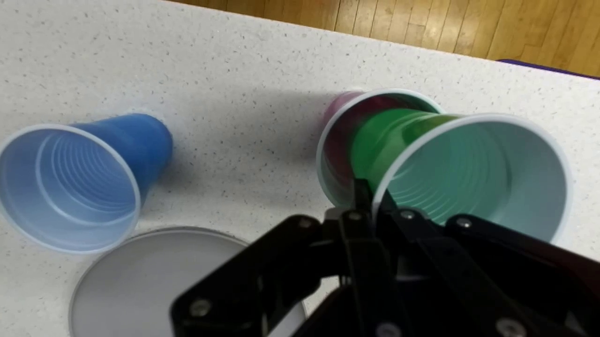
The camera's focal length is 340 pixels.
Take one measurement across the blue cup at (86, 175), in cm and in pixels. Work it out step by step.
Real size ≈ 9.2 cm
Edge pixels: (86, 123), (86, 253)
Size in the image = 253 − 123 = 130 px
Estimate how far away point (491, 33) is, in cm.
104.4
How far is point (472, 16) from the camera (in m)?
1.023
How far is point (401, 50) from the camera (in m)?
0.312
